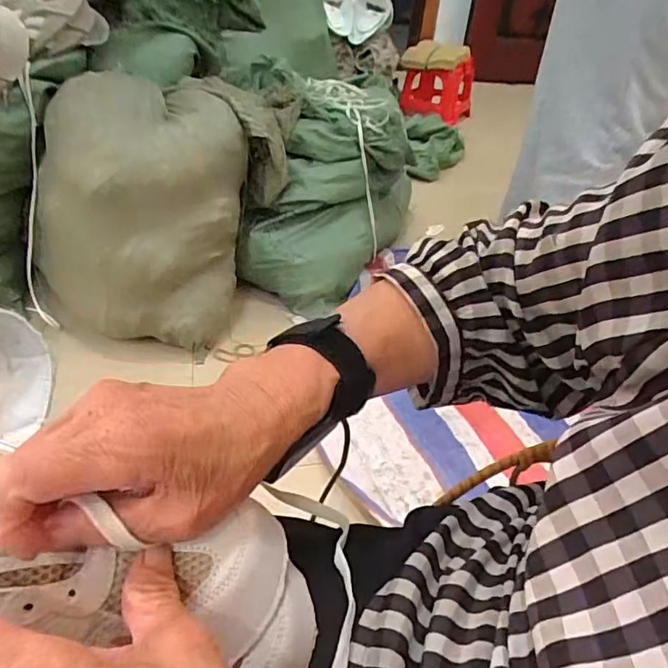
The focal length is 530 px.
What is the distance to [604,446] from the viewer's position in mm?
195

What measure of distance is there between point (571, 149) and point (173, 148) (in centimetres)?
69.5

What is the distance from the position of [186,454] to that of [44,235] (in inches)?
41.58

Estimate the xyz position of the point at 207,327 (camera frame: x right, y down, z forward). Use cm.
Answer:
(-25.5, -1.2, 106.1)

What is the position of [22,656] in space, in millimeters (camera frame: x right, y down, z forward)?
(-95, 99, 158)

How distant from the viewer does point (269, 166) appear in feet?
3.667

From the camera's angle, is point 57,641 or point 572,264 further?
point 572,264

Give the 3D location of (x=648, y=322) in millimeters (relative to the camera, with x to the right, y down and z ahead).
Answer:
(132, -5, 221)

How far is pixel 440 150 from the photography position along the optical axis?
187.6 cm

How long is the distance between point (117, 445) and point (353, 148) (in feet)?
3.400

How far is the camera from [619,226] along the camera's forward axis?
8.99 inches

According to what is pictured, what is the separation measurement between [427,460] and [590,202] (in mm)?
713

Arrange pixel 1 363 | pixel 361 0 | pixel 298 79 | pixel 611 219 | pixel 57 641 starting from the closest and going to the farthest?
pixel 57 641 → pixel 611 219 → pixel 1 363 → pixel 298 79 → pixel 361 0

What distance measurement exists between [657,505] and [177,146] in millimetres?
943

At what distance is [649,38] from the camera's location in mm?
835

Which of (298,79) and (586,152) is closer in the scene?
(586,152)

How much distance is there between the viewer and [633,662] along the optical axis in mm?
160

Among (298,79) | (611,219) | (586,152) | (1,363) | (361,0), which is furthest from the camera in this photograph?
(361,0)

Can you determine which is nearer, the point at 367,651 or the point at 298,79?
the point at 367,651

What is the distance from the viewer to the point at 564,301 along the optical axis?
284 millimetres

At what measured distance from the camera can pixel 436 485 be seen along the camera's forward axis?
34.02 inches

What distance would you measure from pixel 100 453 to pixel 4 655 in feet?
0.214

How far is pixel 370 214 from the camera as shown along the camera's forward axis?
1.243 m
